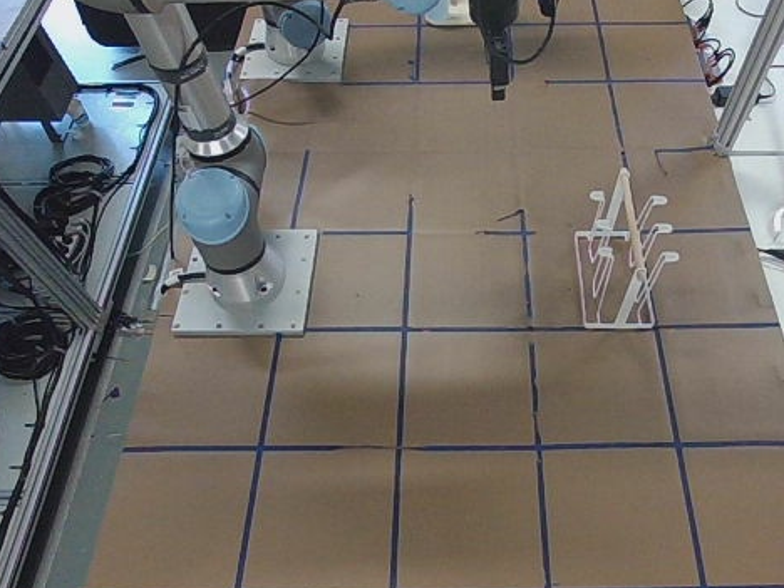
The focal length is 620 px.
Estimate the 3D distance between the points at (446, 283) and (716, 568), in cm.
69.4
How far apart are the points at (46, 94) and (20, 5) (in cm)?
62.3
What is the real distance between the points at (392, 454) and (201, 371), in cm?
39.9
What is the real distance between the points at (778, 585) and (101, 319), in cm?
202.4
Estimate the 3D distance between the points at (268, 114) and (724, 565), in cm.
133.7
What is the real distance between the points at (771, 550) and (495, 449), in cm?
46.3
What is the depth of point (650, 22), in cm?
165.7
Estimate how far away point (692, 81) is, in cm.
153.1
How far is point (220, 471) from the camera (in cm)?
104.5
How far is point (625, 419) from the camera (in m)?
1.087
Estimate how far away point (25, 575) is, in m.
1.731
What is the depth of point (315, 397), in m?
1.115
